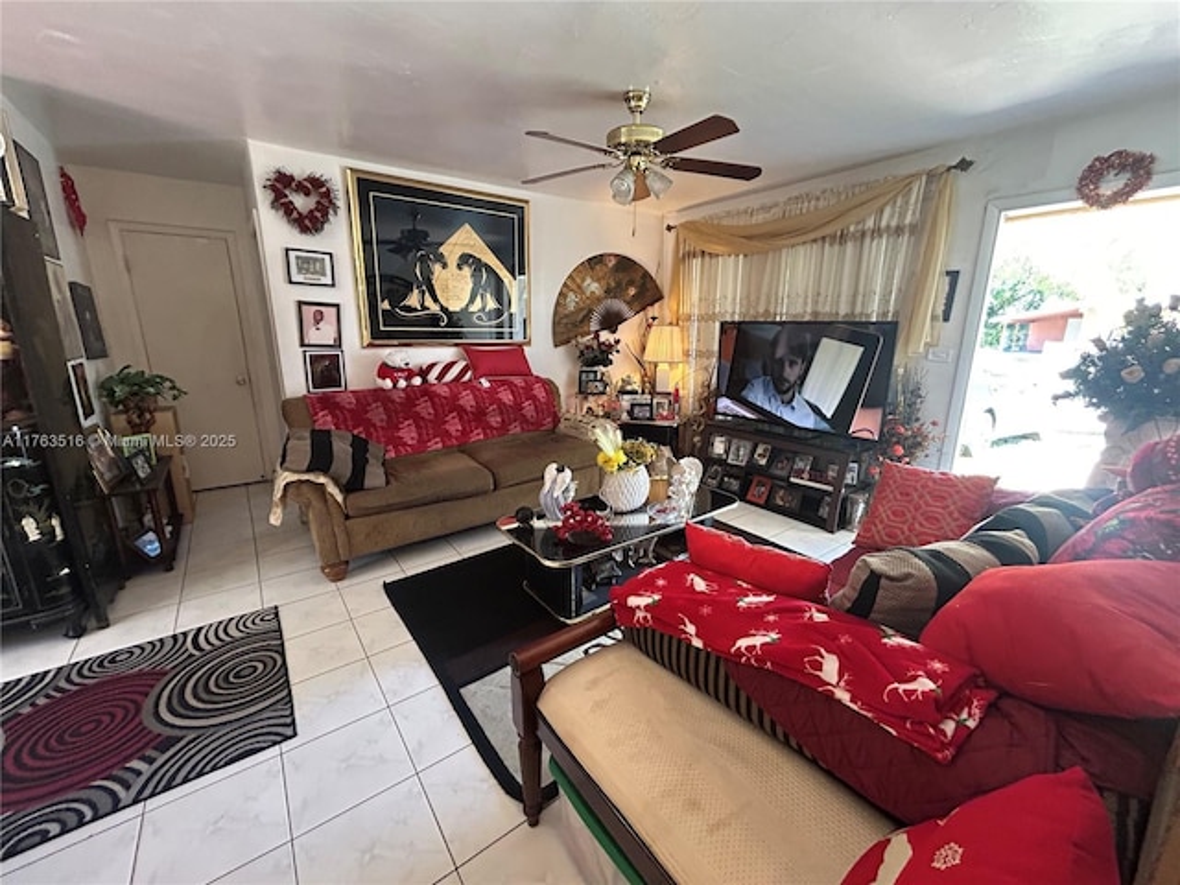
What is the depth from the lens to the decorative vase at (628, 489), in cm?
235.5
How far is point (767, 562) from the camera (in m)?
1.229
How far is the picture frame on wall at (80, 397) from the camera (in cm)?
255.5
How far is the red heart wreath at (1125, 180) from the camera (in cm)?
229.9
